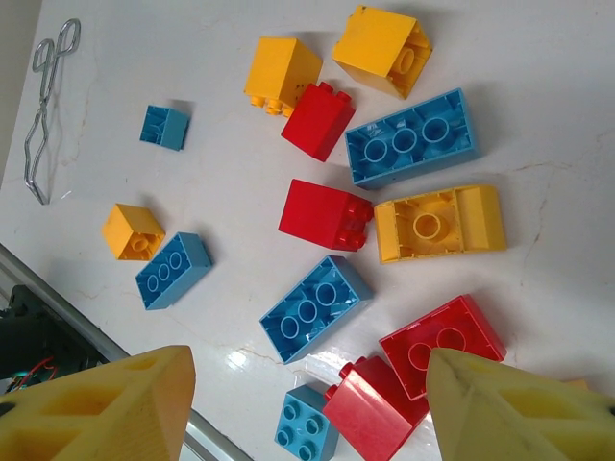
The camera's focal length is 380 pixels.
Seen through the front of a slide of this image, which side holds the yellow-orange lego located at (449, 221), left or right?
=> right
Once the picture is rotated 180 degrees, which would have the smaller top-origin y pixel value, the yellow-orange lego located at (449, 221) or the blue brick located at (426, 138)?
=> the yellow-orange lego
